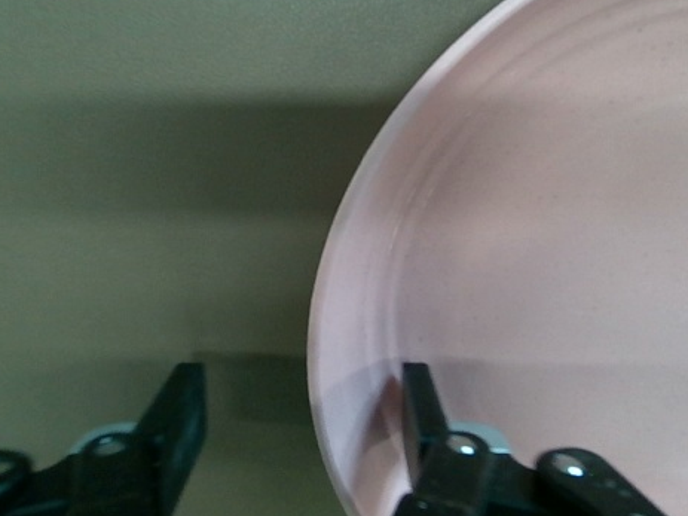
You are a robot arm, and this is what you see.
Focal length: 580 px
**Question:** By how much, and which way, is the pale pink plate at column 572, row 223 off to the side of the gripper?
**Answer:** 70mm to the right

